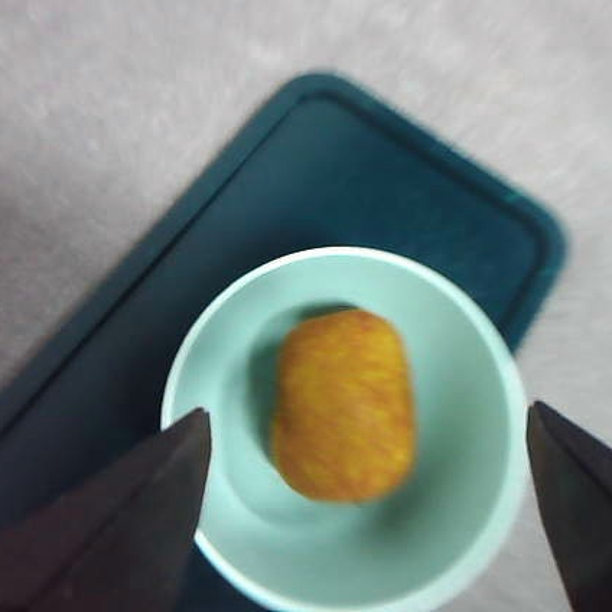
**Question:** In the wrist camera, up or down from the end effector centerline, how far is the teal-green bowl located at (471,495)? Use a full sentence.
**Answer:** For the arm to point straight at the teal-green bowl, its up/down shift in the gripper's own frame is 8.5 cm down.

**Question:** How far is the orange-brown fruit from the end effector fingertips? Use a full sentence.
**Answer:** The separation between the fingertips and the orange-brown fruit measures 11.1 cm.

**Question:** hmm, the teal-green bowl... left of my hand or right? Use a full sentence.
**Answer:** Relative to the gripper, the teal-green bowl is on the right.

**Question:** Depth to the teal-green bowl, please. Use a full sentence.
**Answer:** Seen from the camera, the teal-green bowl lies at a depth of 23.1 cm.

